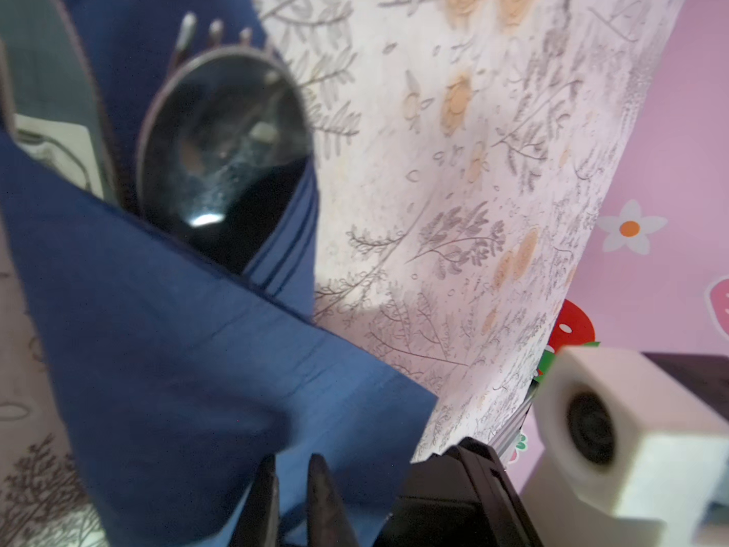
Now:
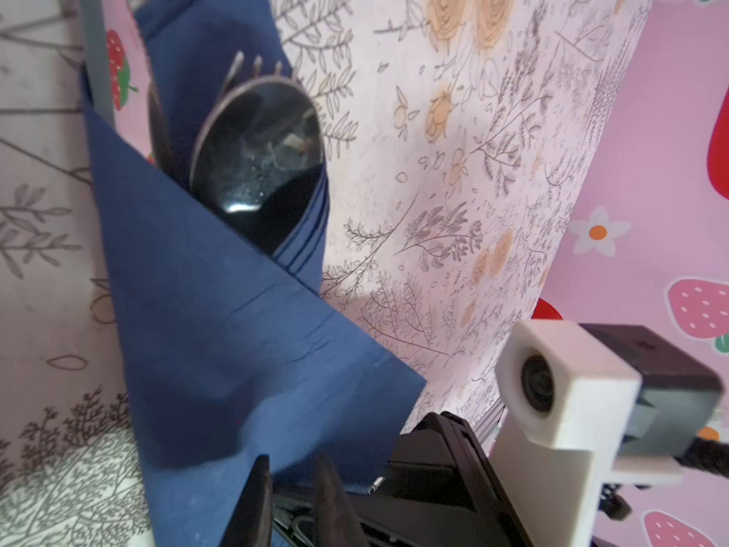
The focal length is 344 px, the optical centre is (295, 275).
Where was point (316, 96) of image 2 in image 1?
[307, 83]
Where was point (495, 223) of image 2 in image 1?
[519, 222]
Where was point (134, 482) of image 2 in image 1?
[101, 536]
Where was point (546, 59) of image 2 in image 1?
[577, 39]
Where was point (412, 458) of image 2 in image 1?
[427, 492]
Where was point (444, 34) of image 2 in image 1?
[462, 9]
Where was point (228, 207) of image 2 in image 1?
[195, 217]
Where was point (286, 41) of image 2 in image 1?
[268, 15]
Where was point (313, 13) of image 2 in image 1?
out of view
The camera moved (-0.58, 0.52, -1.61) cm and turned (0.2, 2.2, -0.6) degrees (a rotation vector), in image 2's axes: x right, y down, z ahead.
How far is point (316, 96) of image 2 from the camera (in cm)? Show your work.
In image 1: (307, 83)
Lens distortion: small, but non-square pixels can throw off triangulation
Depth ≈ 10.2 cm
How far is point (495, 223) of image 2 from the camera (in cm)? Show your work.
In image 1: (519, 222)
Lens distortion: small
Corrected for the turn = (519, 222) rotated by (-0.2, -2.2, 0.6) degrees = (501, 227)
Shift in x = 501 − 495 = 6 px, too small to triangulate
Depth ≈ 24.9 cm
